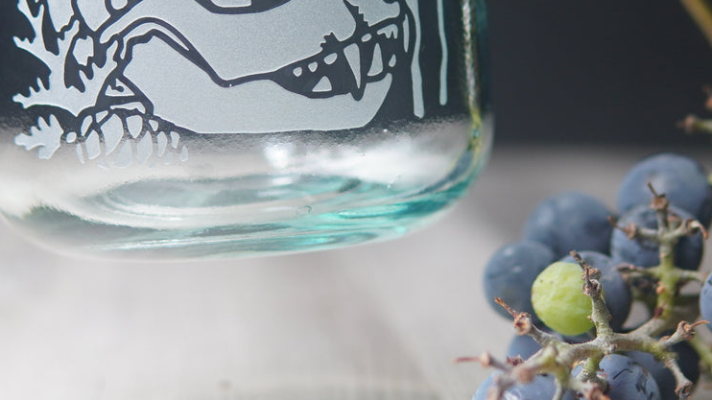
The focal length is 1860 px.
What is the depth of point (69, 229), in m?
0.288
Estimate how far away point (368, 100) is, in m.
0.280
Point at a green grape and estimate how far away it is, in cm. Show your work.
Pixel: (561, 299)
Edges: (552, 264), (573, 335)
Apparent size = √((573 - 552)² + (335 - 264)²) = 74 px
Real size ≈ 1.1 cm
Distance = focal length · real size / apparent size = 1860 · 1.1 / 74 = 27.6 cm
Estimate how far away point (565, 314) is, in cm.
27.3
